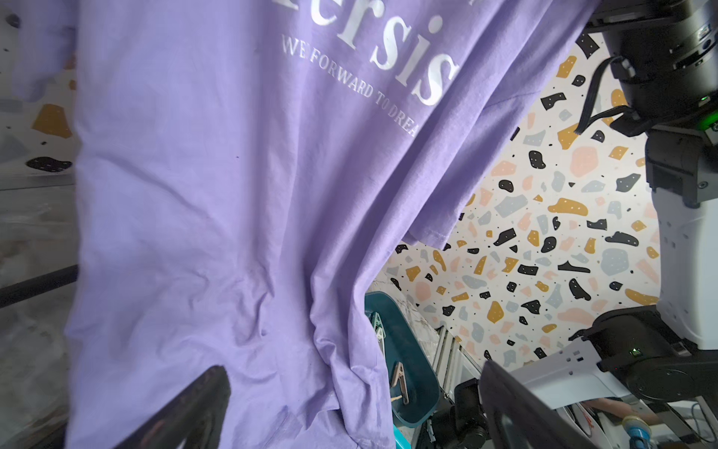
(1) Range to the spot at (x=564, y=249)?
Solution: The camera is 0.625 metres from the spot at (x=564, y=249).
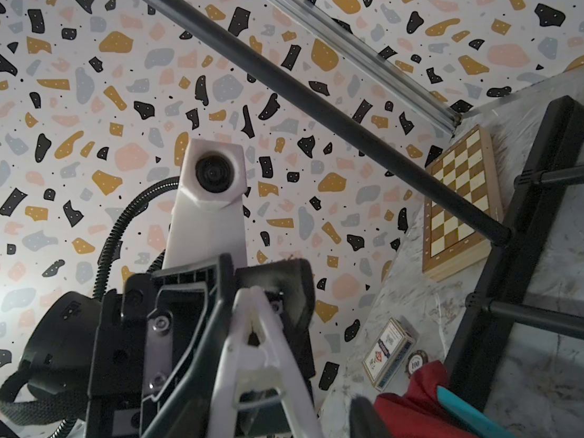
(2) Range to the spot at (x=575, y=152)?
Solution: The camera is 0.442 metres from the spot at (x=575, y=152).
